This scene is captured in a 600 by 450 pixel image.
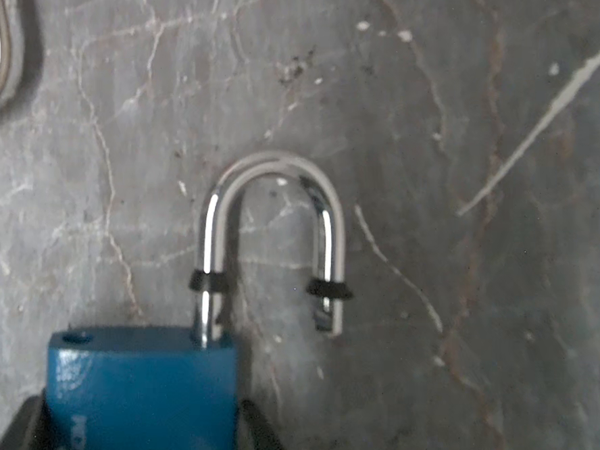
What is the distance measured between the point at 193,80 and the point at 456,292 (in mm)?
74

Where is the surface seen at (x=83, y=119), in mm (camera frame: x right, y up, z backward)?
(-45, 20, -87)

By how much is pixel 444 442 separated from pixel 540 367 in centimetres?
2.7

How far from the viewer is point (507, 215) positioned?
0.411 ft

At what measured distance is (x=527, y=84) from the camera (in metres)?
0.124

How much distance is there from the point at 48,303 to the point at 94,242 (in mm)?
16

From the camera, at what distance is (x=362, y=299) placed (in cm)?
11.5

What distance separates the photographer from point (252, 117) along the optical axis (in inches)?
3.97

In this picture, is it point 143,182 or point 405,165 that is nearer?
point 143,182

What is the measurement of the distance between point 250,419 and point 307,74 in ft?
0.219

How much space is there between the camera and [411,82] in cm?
11.4

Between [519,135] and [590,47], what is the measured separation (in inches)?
0.98

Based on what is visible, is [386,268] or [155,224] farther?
[386,268]

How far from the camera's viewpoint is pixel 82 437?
8.1cm

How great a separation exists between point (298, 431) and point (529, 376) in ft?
0.176

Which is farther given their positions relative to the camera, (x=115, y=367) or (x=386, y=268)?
(x=386, y=268)

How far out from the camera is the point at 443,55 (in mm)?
116

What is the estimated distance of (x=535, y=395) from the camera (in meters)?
0.132

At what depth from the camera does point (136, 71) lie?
0.296 ft

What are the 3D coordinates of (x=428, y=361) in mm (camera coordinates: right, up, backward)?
(25, -27, -122)

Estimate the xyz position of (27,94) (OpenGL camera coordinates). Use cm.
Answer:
(-5.6, 2.5, -8.2)
